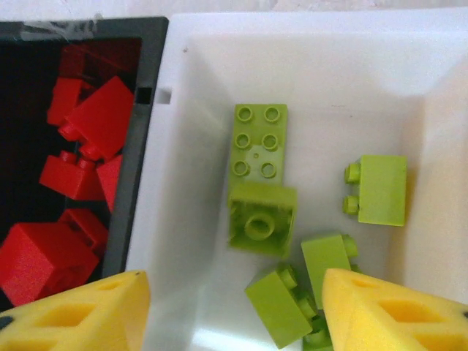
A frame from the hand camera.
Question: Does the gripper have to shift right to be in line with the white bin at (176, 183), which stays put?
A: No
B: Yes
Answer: A

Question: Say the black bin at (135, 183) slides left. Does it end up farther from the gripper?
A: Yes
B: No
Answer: A

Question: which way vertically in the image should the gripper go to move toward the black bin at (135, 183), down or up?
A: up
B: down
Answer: A

